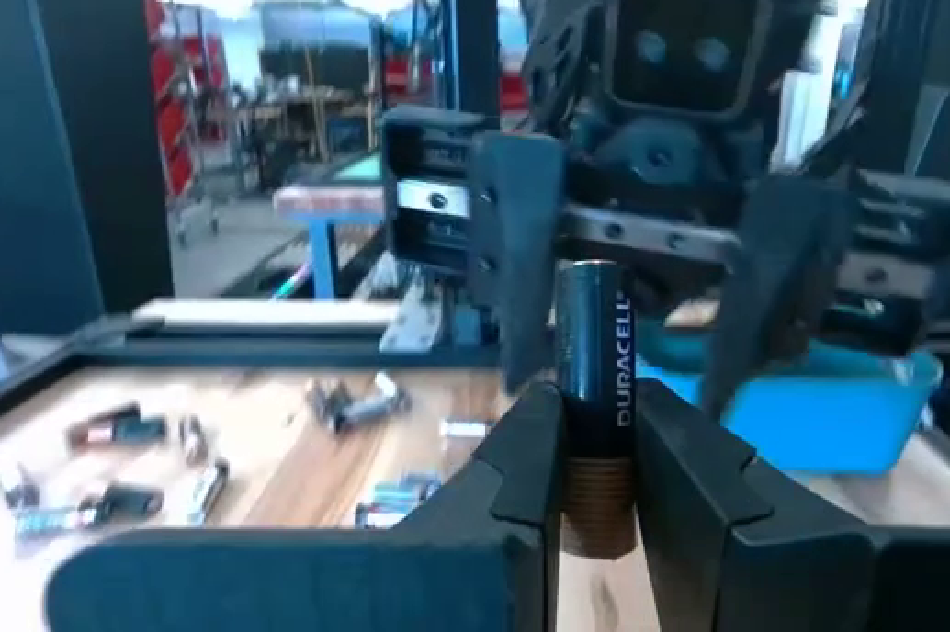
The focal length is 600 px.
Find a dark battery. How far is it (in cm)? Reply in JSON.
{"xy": [594, 309], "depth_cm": 9.7}
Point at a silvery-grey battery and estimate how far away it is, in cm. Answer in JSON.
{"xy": [210, 484], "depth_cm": 38.6}
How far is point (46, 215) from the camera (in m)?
2.545
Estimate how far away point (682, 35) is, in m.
0.172
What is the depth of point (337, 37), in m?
4.886
